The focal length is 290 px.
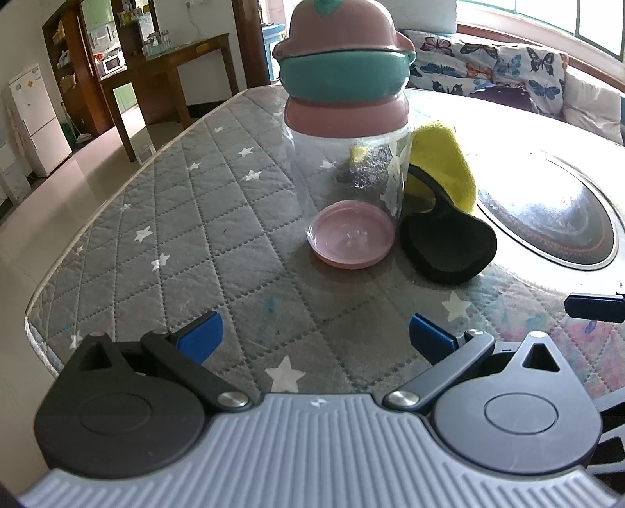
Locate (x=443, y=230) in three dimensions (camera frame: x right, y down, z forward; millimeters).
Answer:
(106, -14, 232)

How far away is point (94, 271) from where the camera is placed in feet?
0.898

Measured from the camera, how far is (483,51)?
1.336m

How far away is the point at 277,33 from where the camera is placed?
9.547ft

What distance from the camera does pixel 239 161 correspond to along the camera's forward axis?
1.306ft

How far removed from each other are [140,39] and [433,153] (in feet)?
12.890

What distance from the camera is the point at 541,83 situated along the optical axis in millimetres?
1285

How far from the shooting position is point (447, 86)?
1493 mm

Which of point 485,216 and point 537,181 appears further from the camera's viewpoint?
point 537,181

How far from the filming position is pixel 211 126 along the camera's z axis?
51.9 cm

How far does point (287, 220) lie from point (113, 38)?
571.8 cm

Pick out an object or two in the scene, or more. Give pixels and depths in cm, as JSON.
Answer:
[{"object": "tabletop", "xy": [188, 219], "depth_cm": 31.8}, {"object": "bottle", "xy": [346, 164], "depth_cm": 17.1}]

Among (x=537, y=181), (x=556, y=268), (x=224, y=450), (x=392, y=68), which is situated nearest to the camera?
(x=224, y=450)

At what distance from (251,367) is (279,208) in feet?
0.576

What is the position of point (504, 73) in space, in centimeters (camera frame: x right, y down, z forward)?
(120.7, -112.4, 135.6)

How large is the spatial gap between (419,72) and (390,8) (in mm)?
606

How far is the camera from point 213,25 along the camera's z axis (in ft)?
6.363

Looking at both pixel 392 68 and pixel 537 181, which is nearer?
pixel 392 68
